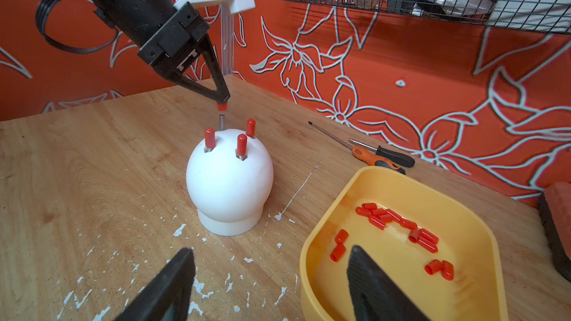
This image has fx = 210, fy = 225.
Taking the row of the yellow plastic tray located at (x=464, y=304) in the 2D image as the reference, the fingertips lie above it.
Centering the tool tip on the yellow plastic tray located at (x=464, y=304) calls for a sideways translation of 20 centimeters right.
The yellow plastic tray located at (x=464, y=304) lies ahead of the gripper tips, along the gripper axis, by 7 centimeters.
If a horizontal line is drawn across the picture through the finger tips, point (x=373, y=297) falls below it.
